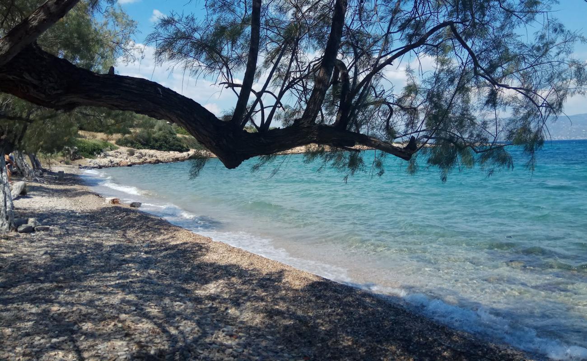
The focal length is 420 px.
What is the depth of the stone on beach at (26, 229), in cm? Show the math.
Opposite edges: (16, 228), (34, 228)
Real span ≈ 30.1 cm
Span in the image = 34 − 16 = 18 px
Depth = focal length × real span ÷ span in the image = 420 × 30.1 ÷ 18 = 702.3 cm
